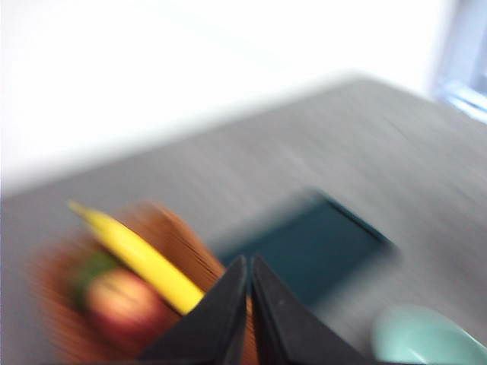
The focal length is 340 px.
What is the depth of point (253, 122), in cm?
92.3
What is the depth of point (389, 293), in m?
0.500
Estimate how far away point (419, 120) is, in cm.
96.6
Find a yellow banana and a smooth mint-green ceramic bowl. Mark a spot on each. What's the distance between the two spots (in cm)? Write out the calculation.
Yellow banana: pixel (125, 245), depth ≈ 44.7 cm
Smooth mint-green ceramic bowl: pixel (409, 334), depth ≈ 45.3 cm
Gap across the image ≈ 38.6 cm
Depth gap = 45.3 - 44.7 = 0.6 cm
Distance = √(gap across the image² + depth gap²) = √(38.6² + 0.6²) = 38.6 cm
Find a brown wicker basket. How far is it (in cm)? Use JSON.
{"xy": [78, 344], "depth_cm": 37.1}
